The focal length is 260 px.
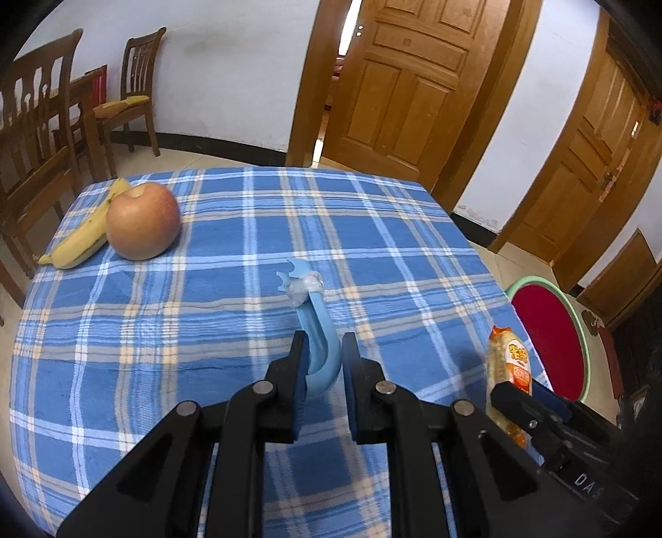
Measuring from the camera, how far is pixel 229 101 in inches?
44.12

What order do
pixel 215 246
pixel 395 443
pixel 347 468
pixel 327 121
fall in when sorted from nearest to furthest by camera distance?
pixel 395 443, pixel 347 468, pixel 215 246, pixel 327 121

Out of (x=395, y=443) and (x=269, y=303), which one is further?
(x=269, y=303)

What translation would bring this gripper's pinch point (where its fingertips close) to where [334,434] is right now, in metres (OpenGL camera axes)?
(0.005, -0.069, -0.010)

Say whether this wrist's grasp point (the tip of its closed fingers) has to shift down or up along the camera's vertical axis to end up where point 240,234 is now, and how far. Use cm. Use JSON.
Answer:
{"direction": "up", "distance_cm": 7.3}

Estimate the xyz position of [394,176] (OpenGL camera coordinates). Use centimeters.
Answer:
(42.4, 61.4, -149.4)

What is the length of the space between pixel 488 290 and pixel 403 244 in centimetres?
12.3

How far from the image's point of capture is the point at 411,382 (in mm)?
176

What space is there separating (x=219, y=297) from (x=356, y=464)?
157 mm

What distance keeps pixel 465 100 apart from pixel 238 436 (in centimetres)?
154.8

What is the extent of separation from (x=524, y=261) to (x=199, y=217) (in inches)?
77.15

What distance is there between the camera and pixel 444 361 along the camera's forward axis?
0.193 meters

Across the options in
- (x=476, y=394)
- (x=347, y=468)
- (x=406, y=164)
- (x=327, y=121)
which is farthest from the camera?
(x=327, y=121)

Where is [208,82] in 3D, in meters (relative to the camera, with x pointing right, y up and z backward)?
(-0.686, 1.096, -1.030)

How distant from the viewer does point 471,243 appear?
136.9cm

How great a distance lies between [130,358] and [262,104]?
4.580ft

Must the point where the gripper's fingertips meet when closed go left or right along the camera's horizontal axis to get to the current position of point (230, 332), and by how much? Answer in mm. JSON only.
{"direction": "left", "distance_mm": 70}

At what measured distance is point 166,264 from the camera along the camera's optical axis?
19.1 centimetres

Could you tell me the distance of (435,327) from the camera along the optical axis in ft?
0.705

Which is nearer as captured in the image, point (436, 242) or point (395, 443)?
point (395, 443)

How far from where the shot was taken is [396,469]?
0.047 m

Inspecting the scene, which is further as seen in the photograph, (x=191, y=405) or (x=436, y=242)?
(x=436, y=242)

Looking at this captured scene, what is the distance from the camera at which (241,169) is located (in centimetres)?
31.3

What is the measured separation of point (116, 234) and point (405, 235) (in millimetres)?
303

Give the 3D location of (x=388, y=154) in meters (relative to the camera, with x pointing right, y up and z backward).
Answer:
(0.377, 0.743, -1.427)

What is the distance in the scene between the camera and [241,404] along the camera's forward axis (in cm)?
6.8

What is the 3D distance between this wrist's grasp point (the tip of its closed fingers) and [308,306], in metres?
0.020
